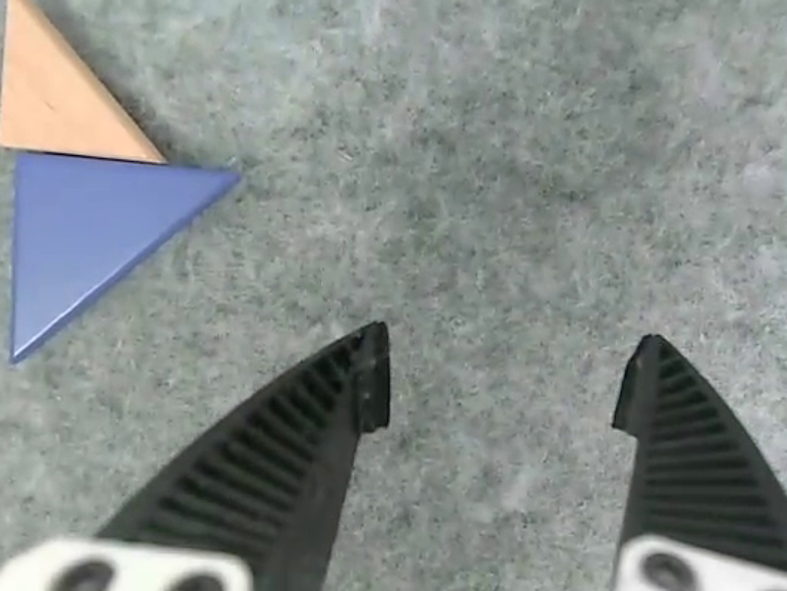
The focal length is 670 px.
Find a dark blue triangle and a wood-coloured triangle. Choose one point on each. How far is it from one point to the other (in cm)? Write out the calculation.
Dark blue triangle: at (87, 231), depth ≈ 15.1 cm
Wood-coloured triangle: at (55, 88), depth ≈ 14.6 cm
Gap in the image plane ≈ 3.1 cm
Depth gap = 15.1 - 14.6 = 0.5 cm
Straight-line distance = √(gap in the image plane² + depth gap²) = √(3.1² + 0.5²) = 3.1 cm
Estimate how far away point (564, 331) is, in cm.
17.7
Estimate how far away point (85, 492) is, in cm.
16.4
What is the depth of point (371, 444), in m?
0.172
